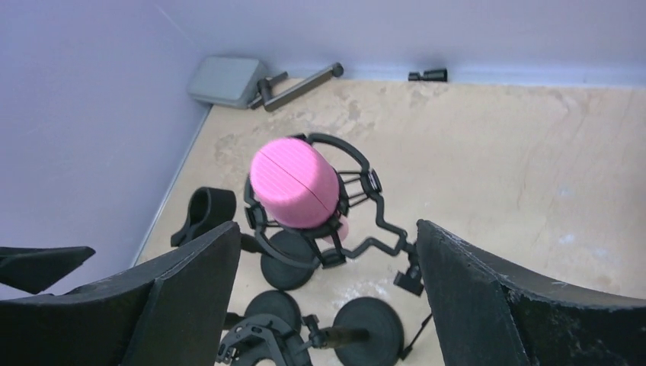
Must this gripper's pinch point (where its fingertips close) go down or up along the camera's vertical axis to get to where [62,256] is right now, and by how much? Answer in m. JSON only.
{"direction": "down", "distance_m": 0.046}

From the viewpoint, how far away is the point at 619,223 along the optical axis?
0.43 m

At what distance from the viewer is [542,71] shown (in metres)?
0.54

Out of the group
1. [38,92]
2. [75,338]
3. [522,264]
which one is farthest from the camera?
[38,92]

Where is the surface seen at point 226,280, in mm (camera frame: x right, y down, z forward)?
(-40, 36, 130)

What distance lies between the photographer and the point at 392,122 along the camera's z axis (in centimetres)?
62.0

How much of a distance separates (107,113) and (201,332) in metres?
0.76

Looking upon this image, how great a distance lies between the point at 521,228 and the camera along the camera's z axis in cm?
47.0

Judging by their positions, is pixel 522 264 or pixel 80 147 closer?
pixel 522 264

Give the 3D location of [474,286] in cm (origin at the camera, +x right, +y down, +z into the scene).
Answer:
(4.0, 2.7, 9.1)

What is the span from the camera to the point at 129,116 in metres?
0.74

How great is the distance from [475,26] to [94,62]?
0.72 metres

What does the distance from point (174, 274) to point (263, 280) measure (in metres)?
0.54

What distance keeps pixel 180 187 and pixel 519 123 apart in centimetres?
71.4

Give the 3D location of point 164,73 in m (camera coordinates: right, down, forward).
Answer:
(-0.397, -0.274, 0.788)

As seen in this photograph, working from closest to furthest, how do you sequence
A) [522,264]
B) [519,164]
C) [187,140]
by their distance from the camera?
[522,264] < [519,164] < [187,140]

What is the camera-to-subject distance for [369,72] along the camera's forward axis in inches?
27.12

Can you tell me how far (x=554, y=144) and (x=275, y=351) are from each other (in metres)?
0.48

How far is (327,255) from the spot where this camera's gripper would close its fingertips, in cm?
7.4

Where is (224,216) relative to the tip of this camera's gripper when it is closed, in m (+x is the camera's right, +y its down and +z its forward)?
(-0.125, 0.008, 0.250)

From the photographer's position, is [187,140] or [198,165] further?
[187,140]

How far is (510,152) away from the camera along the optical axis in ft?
1.69

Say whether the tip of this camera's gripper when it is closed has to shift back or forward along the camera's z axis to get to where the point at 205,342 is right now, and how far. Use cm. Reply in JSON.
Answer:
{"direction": "back", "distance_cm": 4.1}

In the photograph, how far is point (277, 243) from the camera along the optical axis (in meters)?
0.60

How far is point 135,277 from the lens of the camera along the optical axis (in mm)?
83

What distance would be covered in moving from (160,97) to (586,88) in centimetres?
85.6
